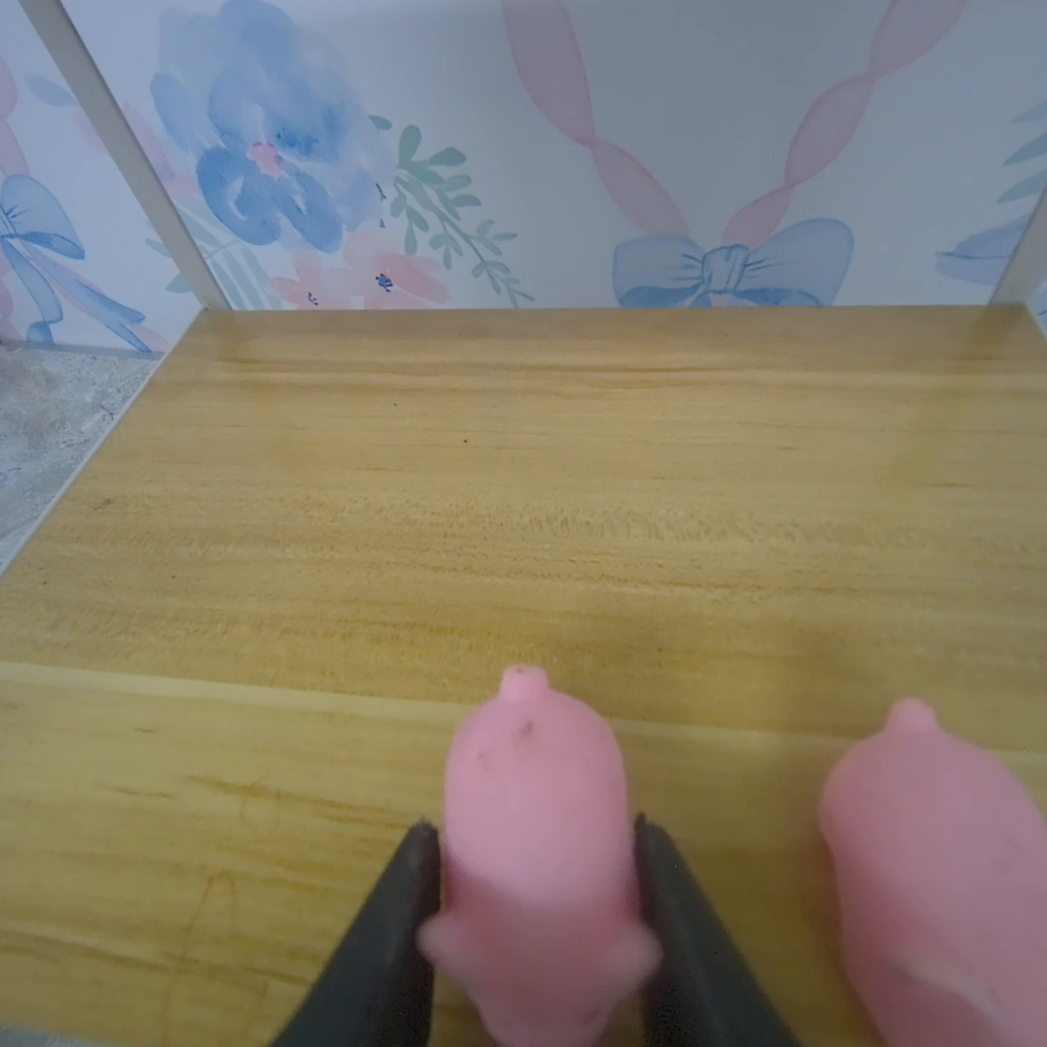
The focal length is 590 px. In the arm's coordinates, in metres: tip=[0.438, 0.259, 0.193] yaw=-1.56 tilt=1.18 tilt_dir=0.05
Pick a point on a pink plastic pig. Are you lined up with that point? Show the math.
Pink plastic pig: at (533, 769)
Going straight down, the gripper lands at: (529, 856)
Offset right in the image ≈ 0.003 m
Offset up in the image ≈ 0.006 m
Image right, in the arm's axes = (cos(yaw), sin(yaw)) = (cos(-1.56), sin(-1.56)) = (0.011, -1.000)
Image up, in the arm's axes = (-sin(yaw), cos(yaw)) = (1.000, 0.011)
Move = offset right · image right + offset up · image up = 0.003 · (0.011, -1.000) + 0.006 · (1.000, 0.011) = (0.006, -0.003) m
New position = tip + move = (0.438, 0.259) + (0.006, -0.003) = (0.444, 0.256) m
Length of the move = √(0.006² + (-0.003)²) = 0.007 m
Lined up (within 0.02 m)? 0.007 < 0.02, so yes
